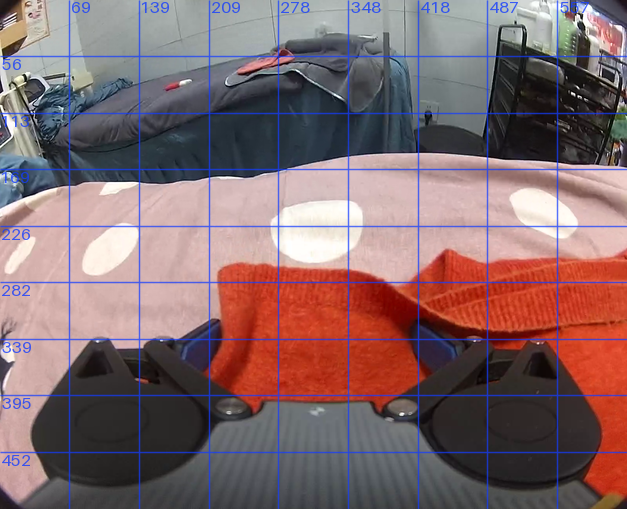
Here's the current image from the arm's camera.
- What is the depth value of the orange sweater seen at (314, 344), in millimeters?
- 126mm
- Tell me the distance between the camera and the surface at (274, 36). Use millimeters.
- 1038mm
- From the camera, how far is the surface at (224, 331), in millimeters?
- 124mm
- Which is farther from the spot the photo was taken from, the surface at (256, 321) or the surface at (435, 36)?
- the surface at (435, 36)
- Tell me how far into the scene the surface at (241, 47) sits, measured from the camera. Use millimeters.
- 1106mm
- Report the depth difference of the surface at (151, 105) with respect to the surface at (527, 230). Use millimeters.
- 533mm
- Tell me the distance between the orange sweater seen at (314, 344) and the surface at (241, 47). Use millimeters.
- 1450mm
